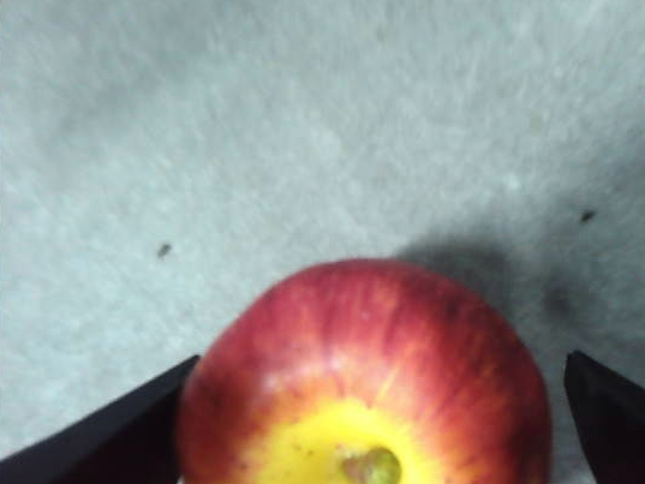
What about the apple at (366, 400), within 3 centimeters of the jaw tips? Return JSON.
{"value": false}

